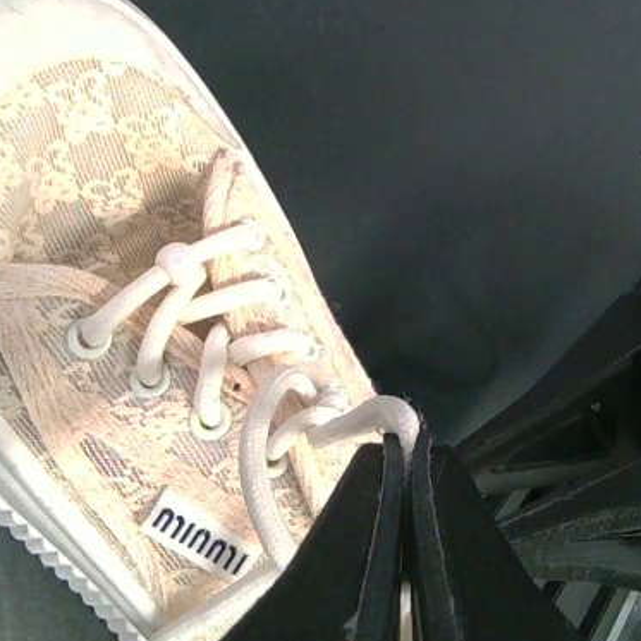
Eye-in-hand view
[request] If y grows downward from the top of the photo, does the shoe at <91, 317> have a bigger y than the small white tag at <179, 523>?
[reply] No.
[request] In a Cartesian frame with y pointing up over the image, would subtracting the y of the small white tag at <179, 523> from the y of the shoe give a negative or positive number?
[reply] Positive.
